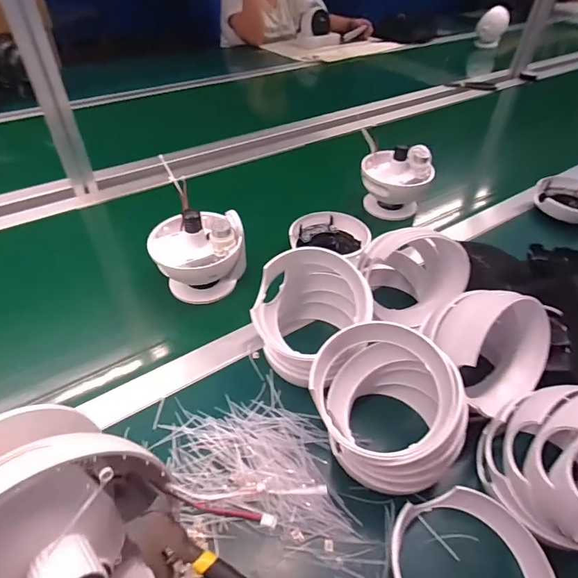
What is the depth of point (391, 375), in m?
0.302
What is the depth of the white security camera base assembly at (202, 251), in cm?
53.1
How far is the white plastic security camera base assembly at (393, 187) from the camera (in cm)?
67.8
